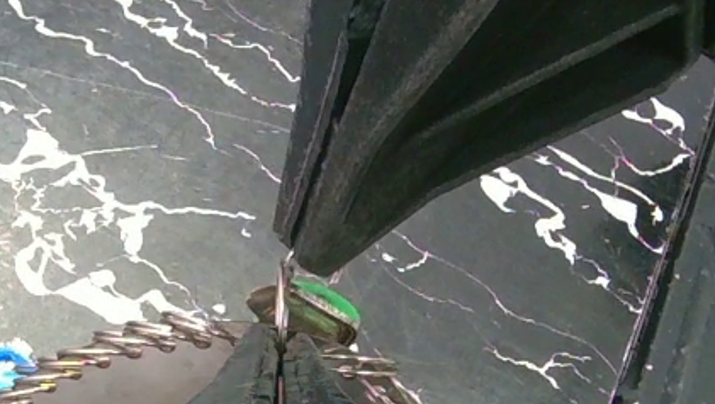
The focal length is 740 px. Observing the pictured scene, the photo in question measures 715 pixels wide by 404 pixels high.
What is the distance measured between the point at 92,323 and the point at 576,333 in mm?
190

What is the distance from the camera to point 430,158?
13.7 centimetres

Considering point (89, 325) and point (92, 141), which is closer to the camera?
point (89, 325)

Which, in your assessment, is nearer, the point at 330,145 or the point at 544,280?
the point at 330,145

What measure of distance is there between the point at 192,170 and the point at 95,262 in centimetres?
5.8

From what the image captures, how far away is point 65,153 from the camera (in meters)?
0.283

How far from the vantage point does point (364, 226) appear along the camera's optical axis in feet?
0.457

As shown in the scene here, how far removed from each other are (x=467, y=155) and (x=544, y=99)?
1.7cm

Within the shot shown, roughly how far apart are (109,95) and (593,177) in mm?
225

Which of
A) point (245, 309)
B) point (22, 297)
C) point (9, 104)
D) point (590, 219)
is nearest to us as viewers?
point (22, 297)

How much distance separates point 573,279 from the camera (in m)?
0.321

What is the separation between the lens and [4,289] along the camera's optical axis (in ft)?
0.799

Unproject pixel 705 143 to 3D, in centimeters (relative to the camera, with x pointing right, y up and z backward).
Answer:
(18.0, 3.0, -40.1)

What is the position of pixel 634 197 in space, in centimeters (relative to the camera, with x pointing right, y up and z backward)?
(13.0, 0.1, -36.2)

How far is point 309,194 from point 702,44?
0.231ft

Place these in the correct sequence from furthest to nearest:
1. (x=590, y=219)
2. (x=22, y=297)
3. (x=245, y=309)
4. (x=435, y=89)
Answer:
(x=590, y=219) → (x=245, y=309) → (x=22, y=297) → (x=435, y=89)

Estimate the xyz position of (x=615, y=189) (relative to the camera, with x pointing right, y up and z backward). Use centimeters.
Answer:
(12.1, 0.5, -36.1)

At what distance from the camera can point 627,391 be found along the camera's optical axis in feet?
0.978

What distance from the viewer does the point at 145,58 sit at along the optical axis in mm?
324

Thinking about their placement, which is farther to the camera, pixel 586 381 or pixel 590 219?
pixel 590 219

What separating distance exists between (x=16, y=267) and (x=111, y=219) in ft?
0.128

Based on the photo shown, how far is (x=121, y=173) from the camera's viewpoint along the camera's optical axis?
28.5 cm

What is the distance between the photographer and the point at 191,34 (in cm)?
34.1
